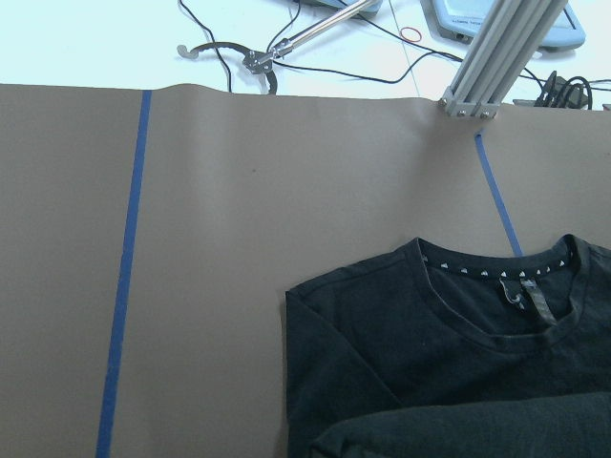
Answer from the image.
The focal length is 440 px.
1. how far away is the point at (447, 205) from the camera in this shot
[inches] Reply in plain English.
The camera sees the point at (447, 205) at a depth of 19.4 in.
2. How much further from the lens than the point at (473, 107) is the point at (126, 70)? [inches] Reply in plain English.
The extra depth of the point at (126, 70) over the point at (473, 107) is 5.0 in.
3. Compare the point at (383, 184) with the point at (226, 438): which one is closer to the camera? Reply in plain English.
In the depth comparison of the point at (383, 184) and the point at (226, 438), the closer one is the point at (226, 438).
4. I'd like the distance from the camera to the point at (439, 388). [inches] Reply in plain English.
The estimated depth of the point at (439, 388) from the camera is 15.1 in.
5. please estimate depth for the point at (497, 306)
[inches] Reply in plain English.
In camera coordinates, the point at (497, 306) has a depth of 17.0 in.
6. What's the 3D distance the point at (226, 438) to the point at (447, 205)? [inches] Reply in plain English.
Between the point at (226, 438) and the point at (447, 205), the distance is 12.8 in.
